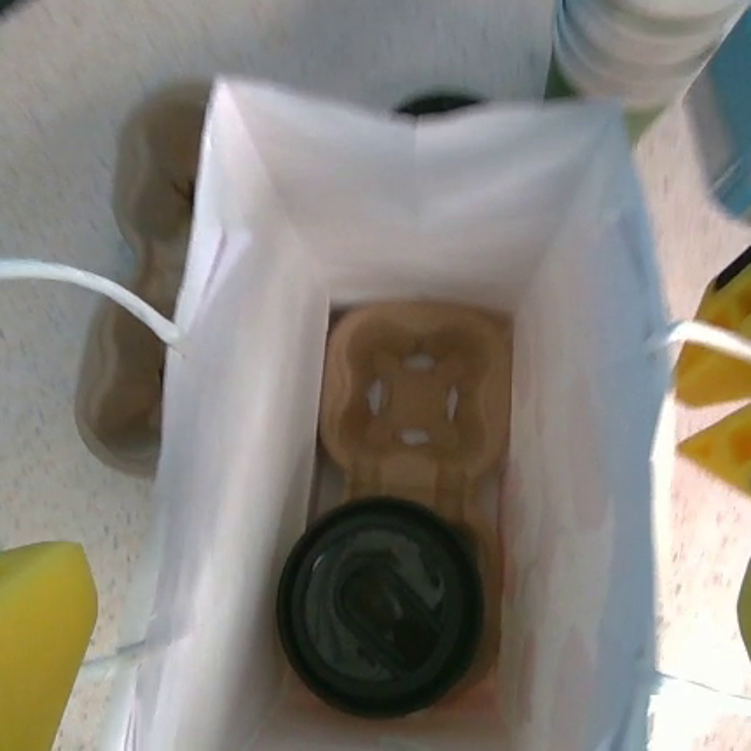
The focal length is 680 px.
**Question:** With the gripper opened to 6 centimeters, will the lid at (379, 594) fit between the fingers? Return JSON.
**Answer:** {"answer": false}

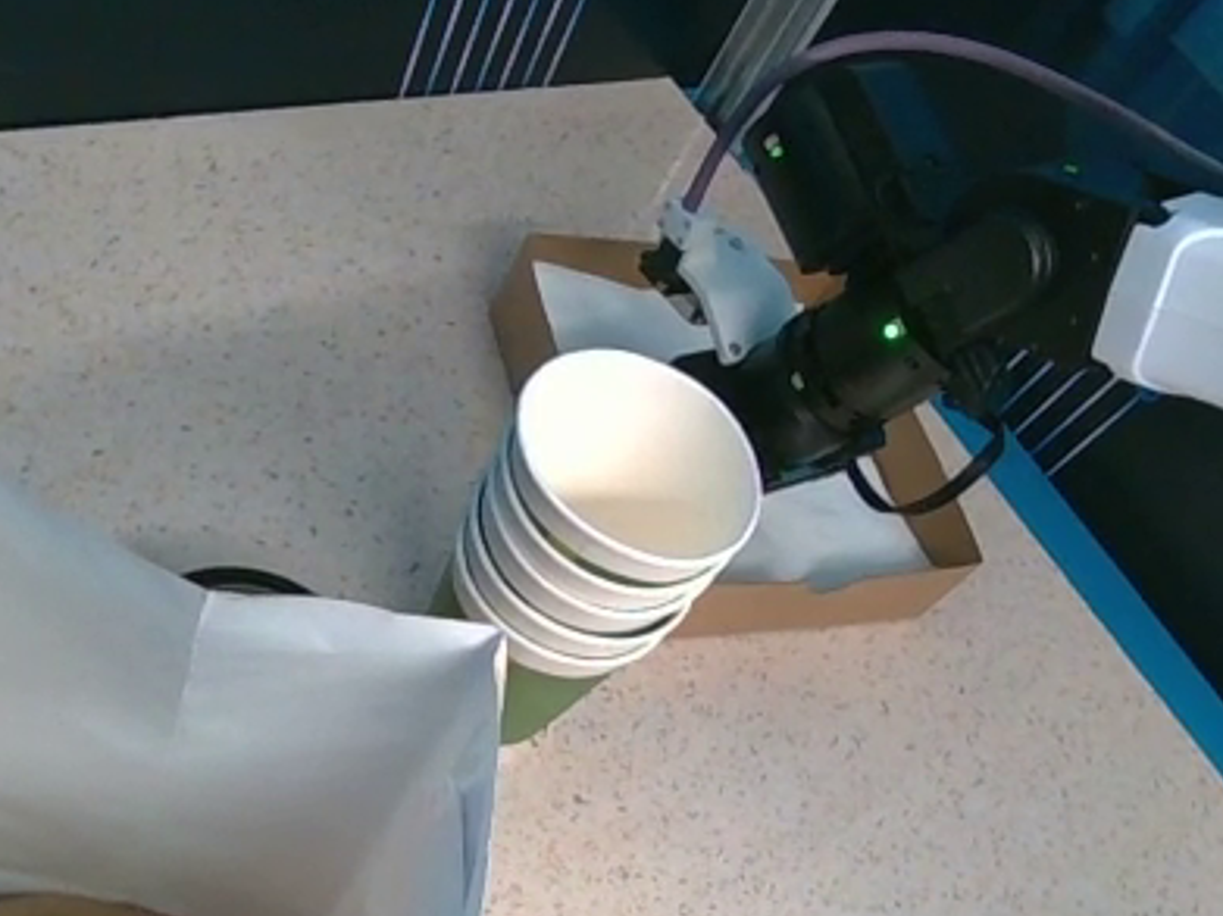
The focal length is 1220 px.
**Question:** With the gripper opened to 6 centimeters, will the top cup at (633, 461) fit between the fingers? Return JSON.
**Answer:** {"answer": false}

